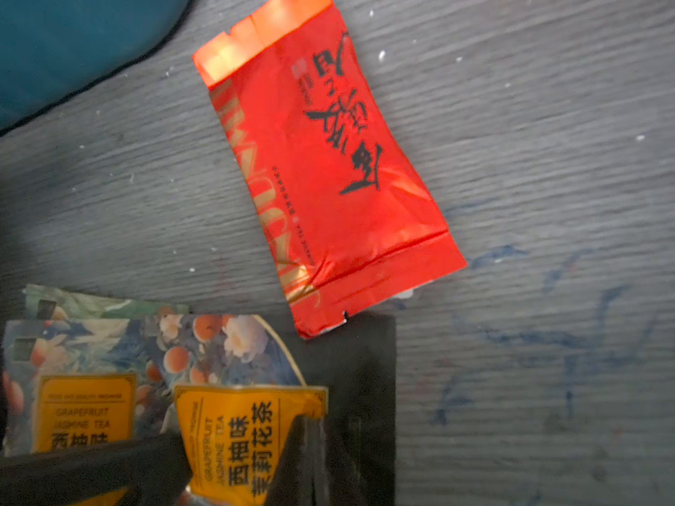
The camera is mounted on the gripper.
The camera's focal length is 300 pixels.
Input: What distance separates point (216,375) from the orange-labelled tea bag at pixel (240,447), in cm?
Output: approximately 2.1 centimeters
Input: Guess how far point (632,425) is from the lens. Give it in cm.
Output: approximately 7.9 centimeters
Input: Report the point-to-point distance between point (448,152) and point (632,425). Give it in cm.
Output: approximately 8.2 centimeters
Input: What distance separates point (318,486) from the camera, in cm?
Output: approximately 6.5 centimeters
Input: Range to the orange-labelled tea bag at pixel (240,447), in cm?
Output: approximately 8.8 centimeters
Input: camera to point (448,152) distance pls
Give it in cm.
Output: approximately 9.9 centimeters
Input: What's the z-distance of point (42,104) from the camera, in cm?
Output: approximately 13.5 centimeters
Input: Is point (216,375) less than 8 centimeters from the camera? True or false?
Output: false
